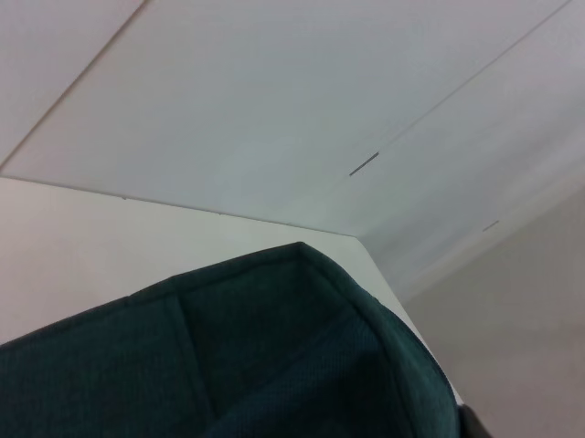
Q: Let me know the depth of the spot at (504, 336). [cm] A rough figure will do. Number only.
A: 141
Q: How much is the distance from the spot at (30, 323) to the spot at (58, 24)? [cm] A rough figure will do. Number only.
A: 17
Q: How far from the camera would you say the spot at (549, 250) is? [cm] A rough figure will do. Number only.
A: 139
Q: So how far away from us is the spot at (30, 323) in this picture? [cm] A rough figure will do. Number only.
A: 32
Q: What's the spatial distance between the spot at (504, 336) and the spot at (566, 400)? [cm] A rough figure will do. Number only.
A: 19
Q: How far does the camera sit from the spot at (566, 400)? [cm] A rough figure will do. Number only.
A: 131
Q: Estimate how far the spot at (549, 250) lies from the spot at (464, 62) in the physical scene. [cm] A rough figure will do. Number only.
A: 101
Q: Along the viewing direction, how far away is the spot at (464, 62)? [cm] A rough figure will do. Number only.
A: 53
